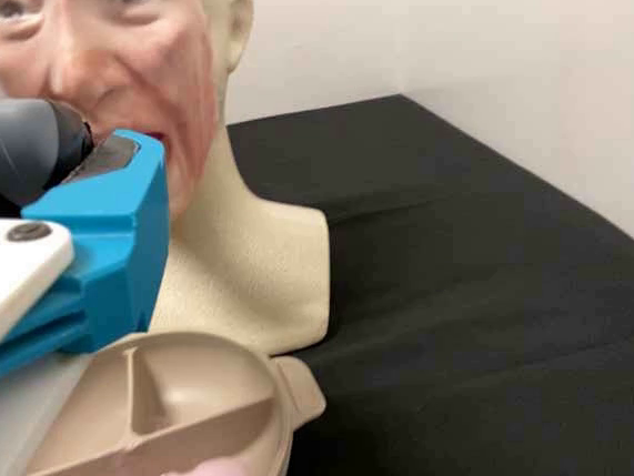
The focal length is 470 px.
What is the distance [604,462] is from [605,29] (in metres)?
0.35

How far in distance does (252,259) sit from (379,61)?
692 mm

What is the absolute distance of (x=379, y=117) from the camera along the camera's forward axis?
2.773 ft

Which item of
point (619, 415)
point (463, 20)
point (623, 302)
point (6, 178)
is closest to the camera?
point (6, 178)

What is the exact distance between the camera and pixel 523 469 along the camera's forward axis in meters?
0.26

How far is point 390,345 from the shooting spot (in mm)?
348

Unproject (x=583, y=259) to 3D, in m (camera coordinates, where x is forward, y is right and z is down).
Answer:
(0.401, 0.221, 0.018)

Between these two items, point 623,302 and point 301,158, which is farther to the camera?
point 301,158

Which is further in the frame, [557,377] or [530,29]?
[530,29]

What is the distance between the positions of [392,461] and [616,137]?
0.34 m

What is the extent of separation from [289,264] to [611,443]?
0.23 meters

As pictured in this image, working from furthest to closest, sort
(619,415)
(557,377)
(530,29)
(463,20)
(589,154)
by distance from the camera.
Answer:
(463,20) → (530,29) → (589,154) → (557,377) → (619,415)

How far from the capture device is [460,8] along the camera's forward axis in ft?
2.18

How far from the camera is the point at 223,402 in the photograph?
0.31m

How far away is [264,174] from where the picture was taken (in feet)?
2.28

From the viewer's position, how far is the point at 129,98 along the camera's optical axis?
0.24 meters

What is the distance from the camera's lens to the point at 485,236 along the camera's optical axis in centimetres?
45.5

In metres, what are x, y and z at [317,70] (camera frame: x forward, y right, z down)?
(0.931, 0.000, -0.327)

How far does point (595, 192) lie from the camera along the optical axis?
1.500ft

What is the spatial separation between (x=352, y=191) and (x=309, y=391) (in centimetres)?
35.8

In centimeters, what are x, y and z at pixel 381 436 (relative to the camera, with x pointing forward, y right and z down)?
(28.5, 3.8, 11.8)

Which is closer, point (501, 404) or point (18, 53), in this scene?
point (18, 53)

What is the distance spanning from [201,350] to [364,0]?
772mm
